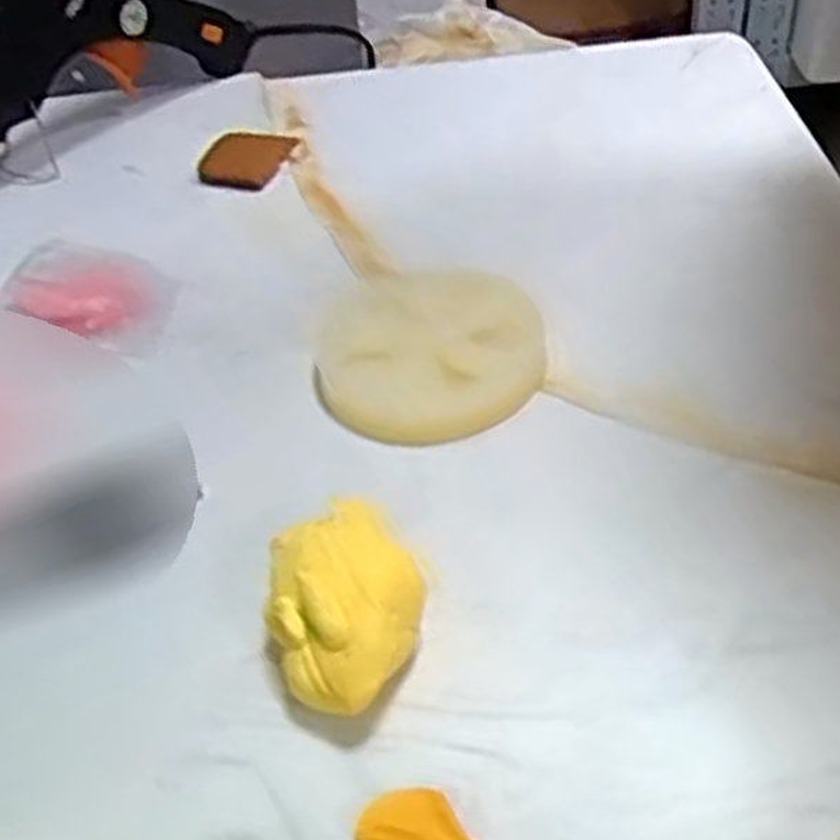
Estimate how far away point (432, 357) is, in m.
0.371
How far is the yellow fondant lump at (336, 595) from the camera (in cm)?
28.6
